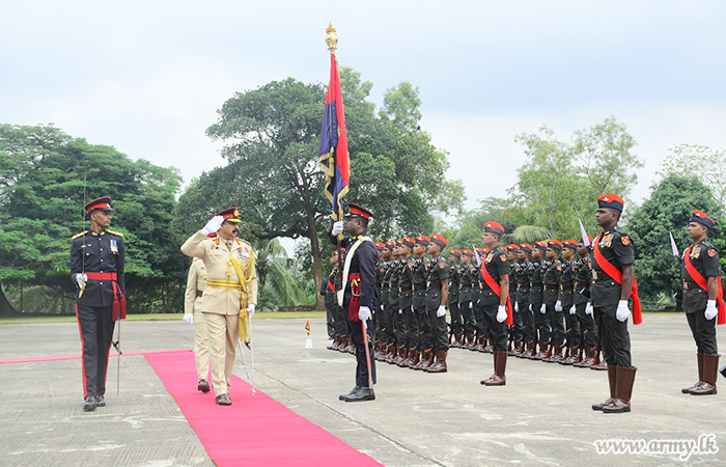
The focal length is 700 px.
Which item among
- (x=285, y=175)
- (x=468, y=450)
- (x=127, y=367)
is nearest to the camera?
(x=468, y=450)

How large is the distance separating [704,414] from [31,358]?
10.5 m

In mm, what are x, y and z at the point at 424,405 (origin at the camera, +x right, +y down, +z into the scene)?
(590, 1640, 6711)

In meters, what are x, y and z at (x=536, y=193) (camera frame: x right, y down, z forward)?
(9.49, -2.18, 38.38)

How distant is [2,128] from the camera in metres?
35.2

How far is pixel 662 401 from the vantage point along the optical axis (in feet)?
22.8

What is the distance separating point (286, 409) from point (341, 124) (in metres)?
4.22

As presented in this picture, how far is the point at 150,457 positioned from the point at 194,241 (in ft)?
8.62

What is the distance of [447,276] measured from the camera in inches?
374

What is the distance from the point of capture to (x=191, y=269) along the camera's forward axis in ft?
26.5

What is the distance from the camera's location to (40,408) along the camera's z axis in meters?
6.74

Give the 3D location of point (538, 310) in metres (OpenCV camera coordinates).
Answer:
(2.91, 1.28, 11.62)

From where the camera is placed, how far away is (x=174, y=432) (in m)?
5.48

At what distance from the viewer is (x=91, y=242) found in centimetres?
701

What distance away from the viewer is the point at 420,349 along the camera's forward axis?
396 inches

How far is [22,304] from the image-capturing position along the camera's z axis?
38.3 metres

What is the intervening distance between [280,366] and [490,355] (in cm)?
392

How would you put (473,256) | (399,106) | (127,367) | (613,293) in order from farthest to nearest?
(399,106) > (473,256) > (127,367) > (613,293)

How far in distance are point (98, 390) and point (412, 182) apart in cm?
2729

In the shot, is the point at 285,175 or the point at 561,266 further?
the point at 285,175

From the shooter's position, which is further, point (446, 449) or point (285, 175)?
point (285, 175)

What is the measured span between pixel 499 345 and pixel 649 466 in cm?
384
